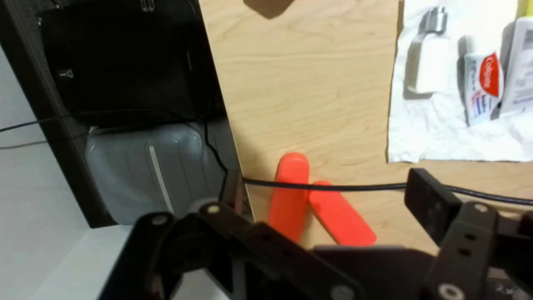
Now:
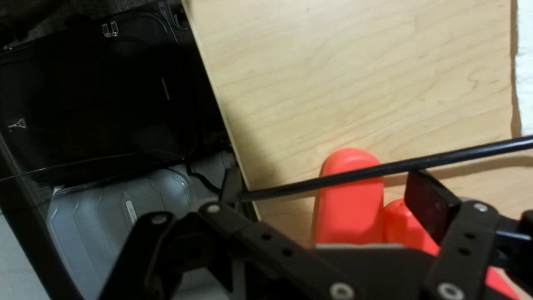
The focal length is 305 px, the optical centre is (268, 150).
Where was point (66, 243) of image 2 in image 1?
[100, 173]
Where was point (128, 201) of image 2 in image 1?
[151, 146]
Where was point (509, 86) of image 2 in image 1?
[385, 131]
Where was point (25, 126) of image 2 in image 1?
[72, 76]
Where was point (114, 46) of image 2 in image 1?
[150, 19]
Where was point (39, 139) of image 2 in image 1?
[84, 89]
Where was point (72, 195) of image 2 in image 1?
[106, 135]
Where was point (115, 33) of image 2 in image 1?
[152, 9]
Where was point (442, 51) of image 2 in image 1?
[350, 109]
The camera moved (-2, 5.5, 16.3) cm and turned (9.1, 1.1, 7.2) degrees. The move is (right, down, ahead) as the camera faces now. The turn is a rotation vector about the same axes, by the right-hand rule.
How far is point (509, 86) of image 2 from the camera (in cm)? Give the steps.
Same point in image 1: (385, 131)
Lens distortion: small
With the camera's turn undone = (385, 131) rotated by (-9.1, -1.1, -7.2) degrees = (378, 165)
Parallax in x = 378 - 509 = -131 px
Pixels from centre = 378 - 268 = 110 px
Depth = (focal length * move right - pixels from centre * move ahead) / parallax = (305 * (-2) - 110 * 16.3) / (-131) = (-610 - 1793) / (-131) = -2403 / (-131) = 18.3 cm
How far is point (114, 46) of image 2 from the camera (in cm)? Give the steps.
Same point in image 1: (150, 19)
Lens distortion: small
With the camera's turn undone = (150, 19) rotated by (-9.1, -1.1, -7.2) degrees = (137, 87)
Parallax in y = 87 - 46 = 41 px
Pixels from centre = 87 - 150 = -63 px
Depth = (focal length * move down - pixels from centre * move ahead) / parallax = (305 * 5.5 - (-63) * 16.3) / 41 = (1677.5 - (-1026.9)) / 41 = 2704.4 / 41 = 66.0 cm
